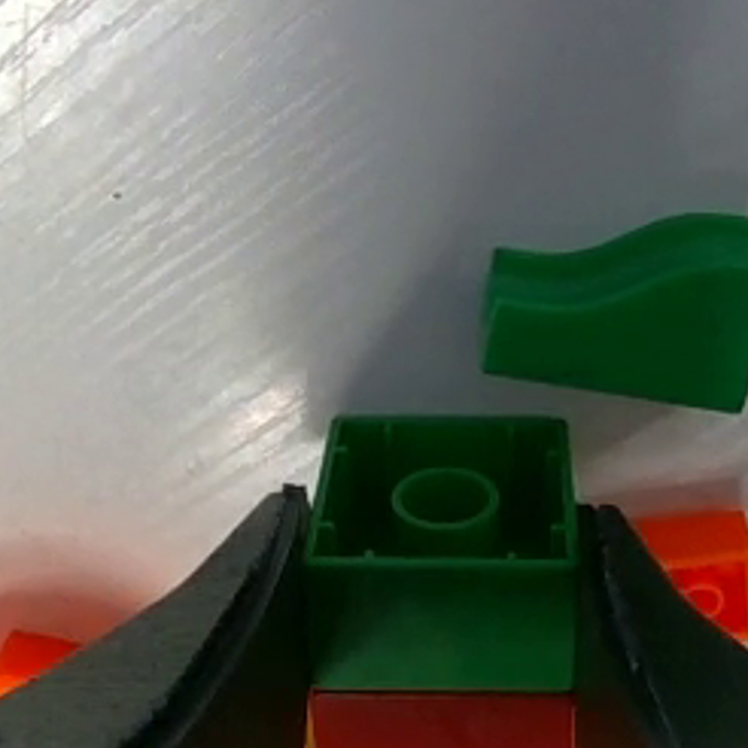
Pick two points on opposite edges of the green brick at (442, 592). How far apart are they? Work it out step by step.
Physical size ~ 3.5 cm
Endpoints: (442, 418), (442, 688)
Size in the image = 688 - 418 = 270 px
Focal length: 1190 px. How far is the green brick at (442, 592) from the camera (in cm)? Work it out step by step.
Distance from the camera = focal length * physical size / size in the image = 1190 * 3.5 / 270 = 15.4 cm
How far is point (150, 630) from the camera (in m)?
0.098
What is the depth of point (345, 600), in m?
0.133
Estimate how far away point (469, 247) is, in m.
0.148
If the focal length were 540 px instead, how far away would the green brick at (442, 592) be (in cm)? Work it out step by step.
Distance from the camera = focal length * physical size / size in the image = 540 * 3.5 / 270 = 7.0 cm
